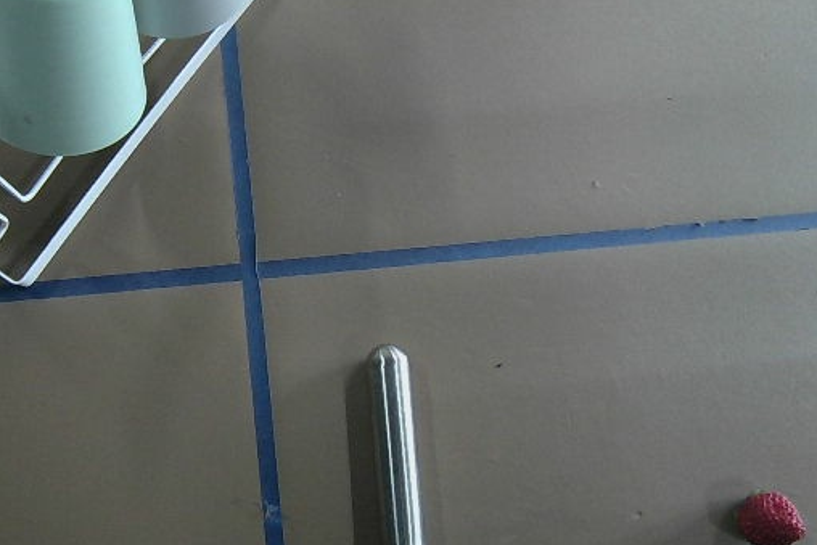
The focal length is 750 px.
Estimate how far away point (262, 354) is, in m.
0.416
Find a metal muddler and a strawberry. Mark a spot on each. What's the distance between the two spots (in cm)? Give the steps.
Metal muddler: pixel (388, 364), depth: about 40.4 cm
Strawberry: pixel (771, 521), depth: about 40.0 cm
Difference across the image: about 22.2 cm
Depth difference = 40.4 - 40.0 = 0.4 cm
Total distance = sqrt(difference across the image^2 + depth difference^2) = sqrt(22.2^2 + 0.4^2) = 22.2 cm
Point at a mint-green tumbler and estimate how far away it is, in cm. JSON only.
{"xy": [55, 66], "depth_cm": 29.3}
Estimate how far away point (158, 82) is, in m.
0.424
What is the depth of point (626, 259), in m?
0.435
